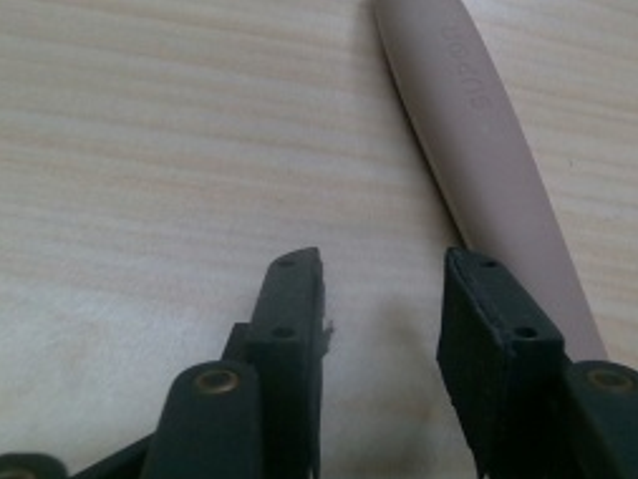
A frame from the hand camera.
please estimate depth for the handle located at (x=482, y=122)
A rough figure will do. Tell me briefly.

Roughly 12 centimetres from the viewpoint.

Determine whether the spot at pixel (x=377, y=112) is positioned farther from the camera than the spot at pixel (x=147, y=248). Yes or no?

Yes

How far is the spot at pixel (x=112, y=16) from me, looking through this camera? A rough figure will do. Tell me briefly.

Maybe 14 centimetres.

